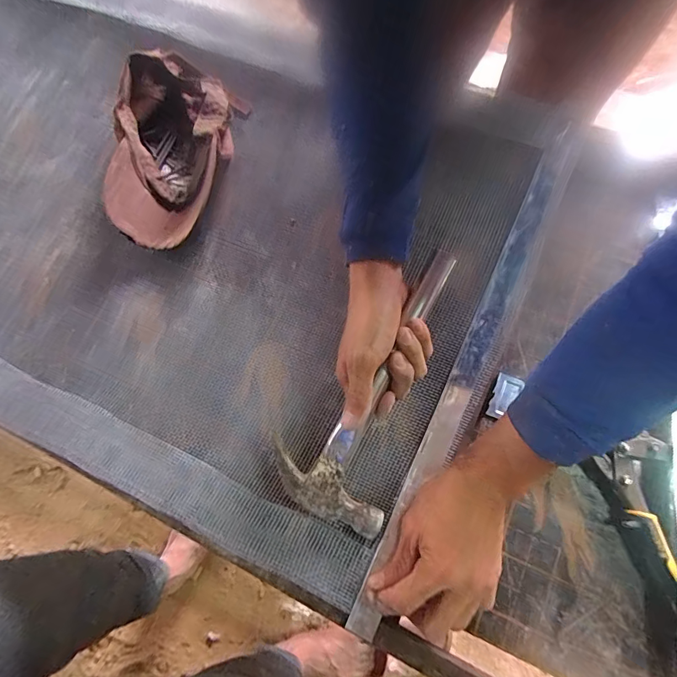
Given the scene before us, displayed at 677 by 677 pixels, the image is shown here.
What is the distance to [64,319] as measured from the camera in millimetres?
508

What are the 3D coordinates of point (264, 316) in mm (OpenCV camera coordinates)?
(-90, -27, 497)

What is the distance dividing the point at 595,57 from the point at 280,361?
516 millimetres

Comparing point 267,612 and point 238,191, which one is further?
point 267,612

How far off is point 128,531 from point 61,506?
0.194 meters

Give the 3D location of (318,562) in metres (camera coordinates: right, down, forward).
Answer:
(-0.019, 0.216, 0.395)

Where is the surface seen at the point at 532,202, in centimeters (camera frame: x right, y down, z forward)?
(22.9, -16.0, 48.3)

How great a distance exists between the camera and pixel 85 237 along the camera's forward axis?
21.43 inches

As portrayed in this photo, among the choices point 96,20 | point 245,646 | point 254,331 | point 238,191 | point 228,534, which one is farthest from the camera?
point 245,646

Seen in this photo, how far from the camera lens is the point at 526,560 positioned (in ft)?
1.329

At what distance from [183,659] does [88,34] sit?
1219mm

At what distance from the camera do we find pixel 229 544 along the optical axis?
39.9 centimetres

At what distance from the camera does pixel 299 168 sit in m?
0.551

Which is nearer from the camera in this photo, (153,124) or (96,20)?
(153,124)

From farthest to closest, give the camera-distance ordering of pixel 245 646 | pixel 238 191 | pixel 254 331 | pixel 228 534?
pixel 245 646 → pixel 238 191 → pixel 254 331 → pixel 228 534

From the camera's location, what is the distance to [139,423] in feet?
1.493

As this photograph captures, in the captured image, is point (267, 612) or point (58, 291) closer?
point (58, 291)

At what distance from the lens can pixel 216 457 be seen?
440mm

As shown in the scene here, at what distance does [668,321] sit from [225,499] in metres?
0.401

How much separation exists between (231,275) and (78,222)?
23.2 cm

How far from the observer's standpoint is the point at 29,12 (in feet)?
2.165

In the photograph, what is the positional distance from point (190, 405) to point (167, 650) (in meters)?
0.792

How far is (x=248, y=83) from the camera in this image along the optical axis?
58.2cm
